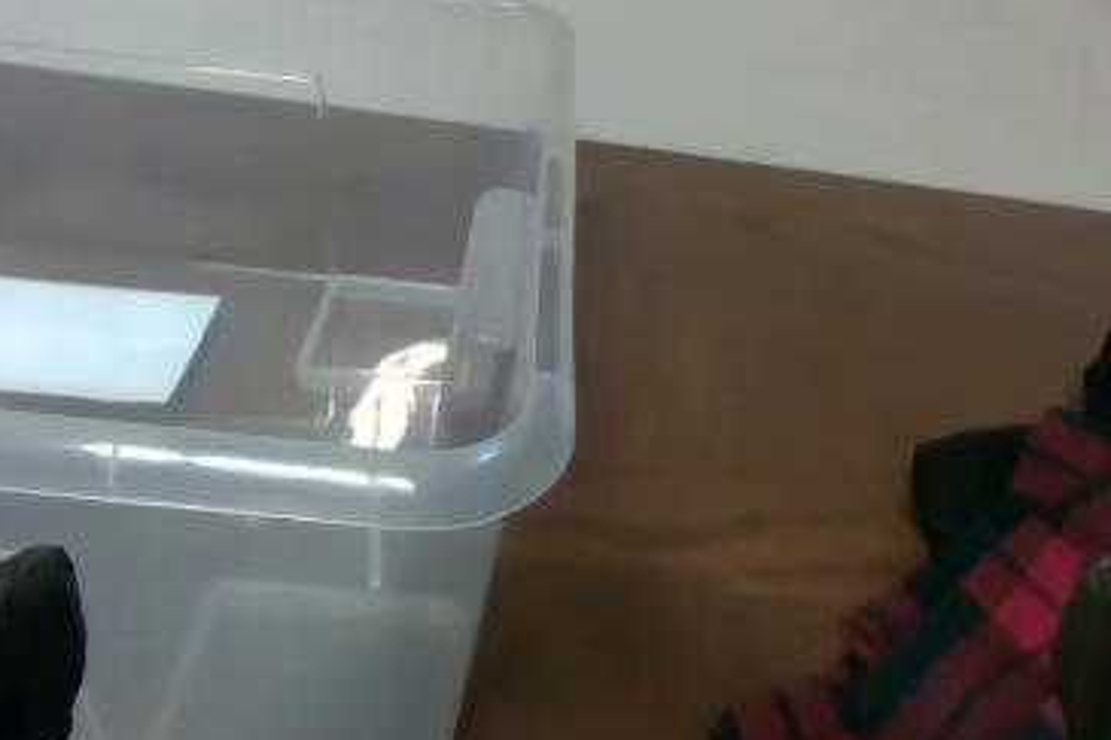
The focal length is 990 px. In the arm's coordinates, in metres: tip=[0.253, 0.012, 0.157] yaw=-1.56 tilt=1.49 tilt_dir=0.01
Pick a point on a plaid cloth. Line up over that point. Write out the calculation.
Plaid cloth: at (1009, 619)
Spot straight below the gripper: below the picture
Error right in the picture ~ 0.123 m
Error up in the picture ~ 0.114 m
Picture right, in the arm's axes = (cos(yaw), sin(yaw)) = (cos(-1.56), sin(-1.56)) = (0.011, -1.000)
Picture up, in the arm's axes = (-sin(yaw), cos(yaw)) = (1.000, 0.011)
Move = error right * picture right + error up * picture up = 0.123 * (0.011, -1.000) + 0.114 * (1.000, 0.011) = (0.115, -0.122) m
New position = tip + move = (0.253, 0.012) + (0.115, -0.122) = (0.368, -0.110) m
Distance to move = sqrt(0.115**2 + (-0.122)**2) = 0.168 m
Lined up to begin with (within 0.02 m)? 0.168 >= 0.02, so no
